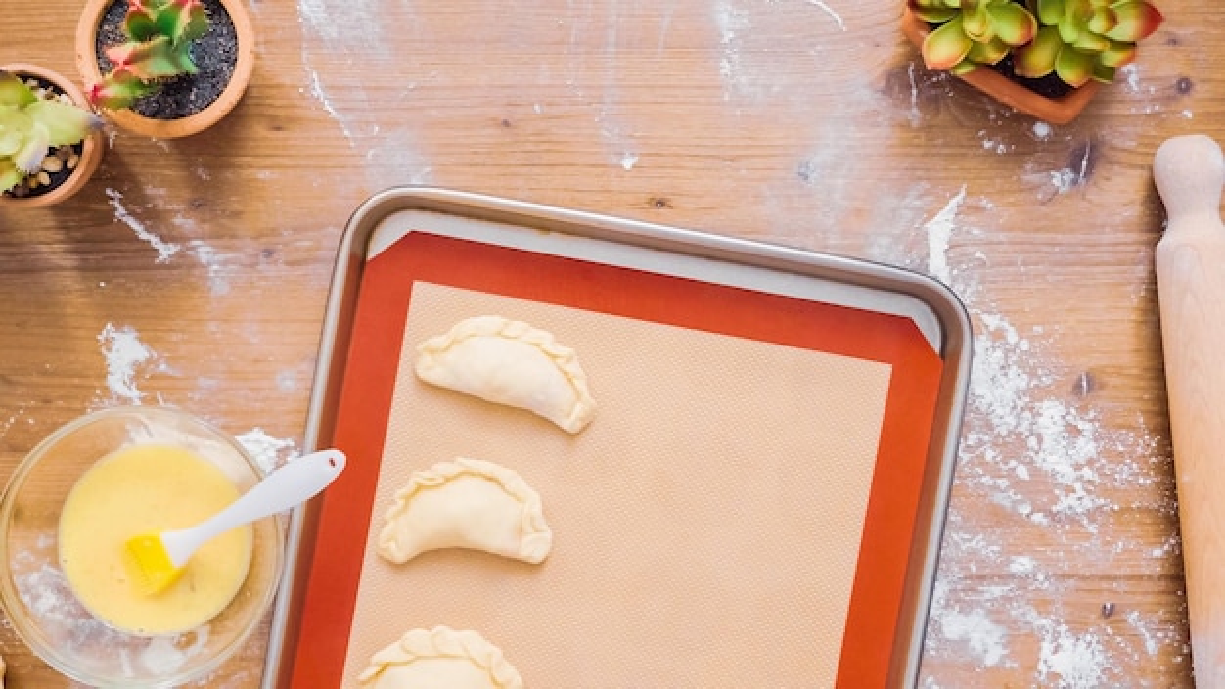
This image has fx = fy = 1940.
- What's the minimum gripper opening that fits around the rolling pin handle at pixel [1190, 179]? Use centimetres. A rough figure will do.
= 4
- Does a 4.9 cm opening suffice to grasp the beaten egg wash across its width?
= No
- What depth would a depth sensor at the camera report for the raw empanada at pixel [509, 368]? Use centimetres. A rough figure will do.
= 101
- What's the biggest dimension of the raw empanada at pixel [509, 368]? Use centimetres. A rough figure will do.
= 10
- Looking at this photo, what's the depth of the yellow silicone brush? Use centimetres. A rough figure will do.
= 97
